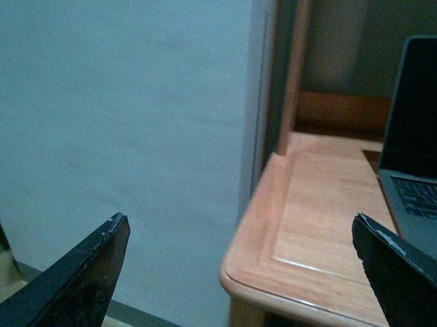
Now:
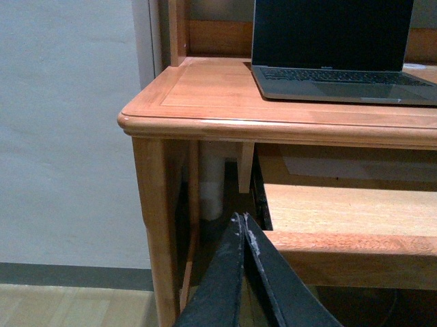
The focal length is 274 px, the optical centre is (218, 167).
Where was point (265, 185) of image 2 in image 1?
out of view
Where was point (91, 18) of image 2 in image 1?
[203, 101]
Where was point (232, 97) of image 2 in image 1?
hidden
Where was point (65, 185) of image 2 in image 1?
[151, 243]
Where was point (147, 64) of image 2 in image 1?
[252, 146]
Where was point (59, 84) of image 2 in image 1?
[162, 156]
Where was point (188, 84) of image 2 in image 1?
[300, 202]
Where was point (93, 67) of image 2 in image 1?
[197, 145]
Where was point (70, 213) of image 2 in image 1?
[151, 267]
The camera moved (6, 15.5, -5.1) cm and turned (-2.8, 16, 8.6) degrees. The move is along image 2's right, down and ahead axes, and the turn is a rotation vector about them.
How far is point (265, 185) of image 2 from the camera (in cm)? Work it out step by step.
Same point in image 1: out of view, so can't triangulate
Depth ≈ 33.1 cm
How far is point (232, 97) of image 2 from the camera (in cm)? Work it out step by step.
Same point in image 1: hidden, so can't triangulate
Depth ≈ 38.0 cm
